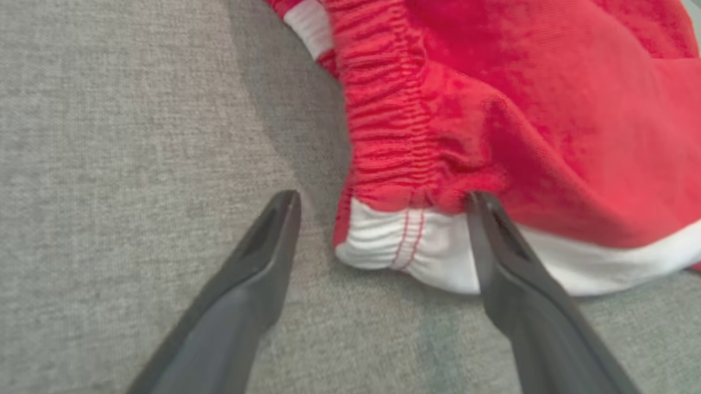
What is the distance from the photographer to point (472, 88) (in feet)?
0.31

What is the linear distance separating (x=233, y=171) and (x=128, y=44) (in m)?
0.05

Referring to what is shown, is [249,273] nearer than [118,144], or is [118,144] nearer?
[249,273]

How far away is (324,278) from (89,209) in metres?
0.06

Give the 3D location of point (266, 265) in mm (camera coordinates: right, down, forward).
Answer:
(-16, 13, 80)

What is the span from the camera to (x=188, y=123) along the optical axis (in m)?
0.11

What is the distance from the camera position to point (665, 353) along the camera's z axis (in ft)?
0.45

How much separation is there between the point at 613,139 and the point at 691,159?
5.8 cm

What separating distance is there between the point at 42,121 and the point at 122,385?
0.07m

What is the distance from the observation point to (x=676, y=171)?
0.13 metres

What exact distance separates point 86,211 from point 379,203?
0.214 ft

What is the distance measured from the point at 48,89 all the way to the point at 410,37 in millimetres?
90

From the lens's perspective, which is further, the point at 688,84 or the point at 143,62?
the point at 688,84

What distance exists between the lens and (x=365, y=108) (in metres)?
0.09

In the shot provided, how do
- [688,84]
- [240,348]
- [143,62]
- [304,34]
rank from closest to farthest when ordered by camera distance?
[240,348] → [143,62] → [304,34] → [688,84]

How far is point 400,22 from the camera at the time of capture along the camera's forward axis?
8.8 centimetres

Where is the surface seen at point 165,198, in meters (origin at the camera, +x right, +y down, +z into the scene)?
(-0.044, 0.000, 0.102)

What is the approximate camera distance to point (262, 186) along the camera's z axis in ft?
0.37

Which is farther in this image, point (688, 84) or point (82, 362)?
point (688, 84)

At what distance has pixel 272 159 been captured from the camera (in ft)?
0.38

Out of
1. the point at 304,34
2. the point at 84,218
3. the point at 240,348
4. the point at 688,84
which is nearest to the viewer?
the point at 240,348

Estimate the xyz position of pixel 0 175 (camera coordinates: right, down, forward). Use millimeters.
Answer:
(-76, -5, 92)

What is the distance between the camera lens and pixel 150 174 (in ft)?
0.34
